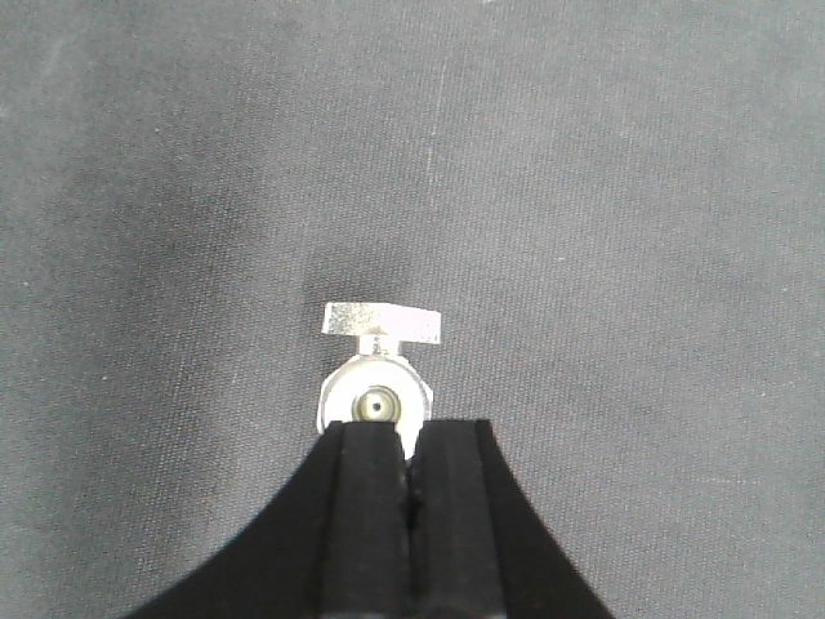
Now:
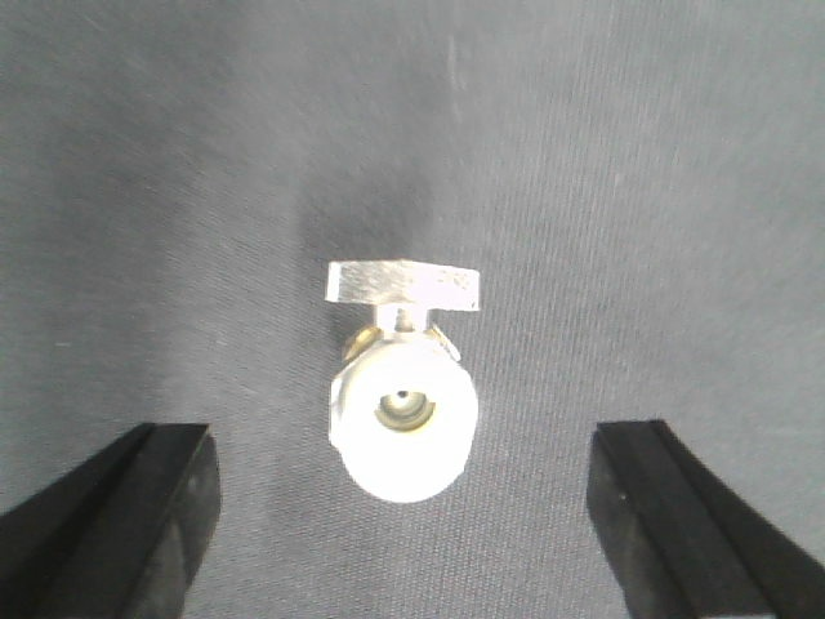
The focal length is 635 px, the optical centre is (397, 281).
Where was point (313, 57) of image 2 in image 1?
[323, 160]
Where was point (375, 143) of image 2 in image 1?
[368, 225]
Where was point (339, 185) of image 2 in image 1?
[338, 256]
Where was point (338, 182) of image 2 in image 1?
[337, 254]
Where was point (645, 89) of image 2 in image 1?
[581, 191]
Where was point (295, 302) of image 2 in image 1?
[297, 349]
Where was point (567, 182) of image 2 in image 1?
[521, 260]
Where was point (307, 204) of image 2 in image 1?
[311, 270]
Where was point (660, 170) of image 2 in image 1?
[595, 253]
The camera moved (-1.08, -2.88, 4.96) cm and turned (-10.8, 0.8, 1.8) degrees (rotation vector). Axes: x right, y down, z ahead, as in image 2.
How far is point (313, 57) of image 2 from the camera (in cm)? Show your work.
Same point in image 1: (323, 160)
Lens distortion: small
With the camera's turn undone = (323, 160) rotated by (10.8, -0.8, -1.8) degrees = (304, 32)
Disparity in y = 32 - 57 = -25 px
Pixels from centre = 32 - 281 = -249 px
Depth = (focal length × move down - pixels from centre × move ahead) / disparity = (635 × (-2.88) - (-249) × 4.96) / (-25) = (-1828.8 - (-1235.04)) / (-25) = -593.76 / (-25) = 23.8 cm
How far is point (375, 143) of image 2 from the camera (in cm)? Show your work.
Same point in image 1: (368, 225)
Lens distortion: small
With the camera's turn undone = (368, 225) rotated by (10.8, -0.8, -1.8) degrees = (354, 102)
Disparity in y = 102 - 143 = -41 px
Pixels from centre = 102 - 281 = -179 px
Depth = (focal length × move down - pixels from centre × move ahead) / disparity = (635 × (-2.88) - (-179) × 4.96) / (-41) = (-1828.8 - (-887.84)) / (-41) = -940.96 / (-41) = 23.0 cm
